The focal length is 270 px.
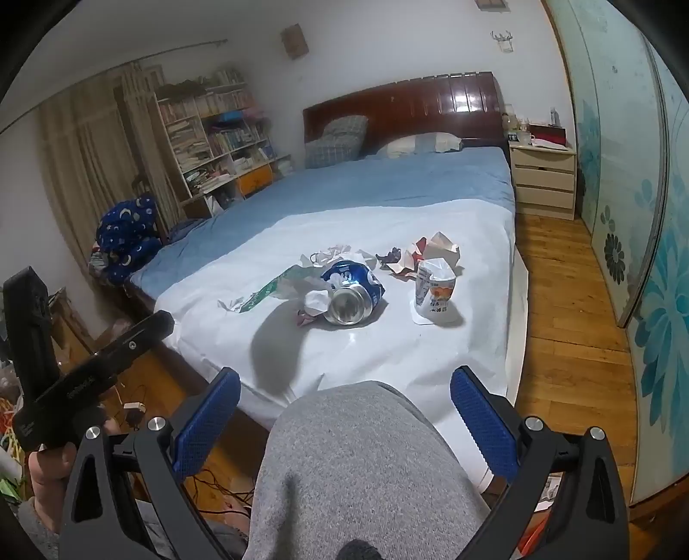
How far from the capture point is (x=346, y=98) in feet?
6.661

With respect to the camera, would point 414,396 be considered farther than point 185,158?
No

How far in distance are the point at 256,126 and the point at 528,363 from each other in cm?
354.1

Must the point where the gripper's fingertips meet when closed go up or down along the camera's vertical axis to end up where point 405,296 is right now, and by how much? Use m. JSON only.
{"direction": "up", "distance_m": 0.038}

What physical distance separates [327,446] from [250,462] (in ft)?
3.217

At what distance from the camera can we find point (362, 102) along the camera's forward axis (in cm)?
196.8

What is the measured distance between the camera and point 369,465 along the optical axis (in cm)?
15.5

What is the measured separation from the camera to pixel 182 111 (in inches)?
74.90

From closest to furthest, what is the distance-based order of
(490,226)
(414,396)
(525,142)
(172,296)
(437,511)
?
1. (437,511)
2. (414,396)
3. (490,226)
4. (172,296)
5. (525,142)

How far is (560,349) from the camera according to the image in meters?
0.755

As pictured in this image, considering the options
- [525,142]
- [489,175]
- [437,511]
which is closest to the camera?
[437,511]

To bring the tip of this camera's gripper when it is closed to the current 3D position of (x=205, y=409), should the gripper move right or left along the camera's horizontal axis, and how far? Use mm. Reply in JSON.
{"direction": "left", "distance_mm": 51}

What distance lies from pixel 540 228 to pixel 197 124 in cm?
334.0

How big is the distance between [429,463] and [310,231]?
81.3 centimetres

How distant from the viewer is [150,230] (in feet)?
5.794

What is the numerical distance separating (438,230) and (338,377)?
458 mm

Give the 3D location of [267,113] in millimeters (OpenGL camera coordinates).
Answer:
(-958, 2294, -2641)

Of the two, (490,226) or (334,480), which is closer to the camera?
(334,480)

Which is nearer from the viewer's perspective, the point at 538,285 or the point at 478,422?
the point at 478,422

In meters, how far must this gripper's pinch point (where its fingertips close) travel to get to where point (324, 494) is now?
0.097

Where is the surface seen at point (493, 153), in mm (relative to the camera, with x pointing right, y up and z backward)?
(1001, 961, -1376)

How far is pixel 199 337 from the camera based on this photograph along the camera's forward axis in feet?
1.597

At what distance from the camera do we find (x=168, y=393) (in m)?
1.335

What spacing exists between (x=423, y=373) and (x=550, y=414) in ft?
2.306

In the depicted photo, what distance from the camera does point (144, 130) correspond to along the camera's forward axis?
177.8cm

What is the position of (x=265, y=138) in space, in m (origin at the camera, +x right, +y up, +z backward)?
(-1.001, 2.029, -2.850)

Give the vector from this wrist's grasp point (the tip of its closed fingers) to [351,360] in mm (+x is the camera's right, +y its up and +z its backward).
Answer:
(9, -45, -206)
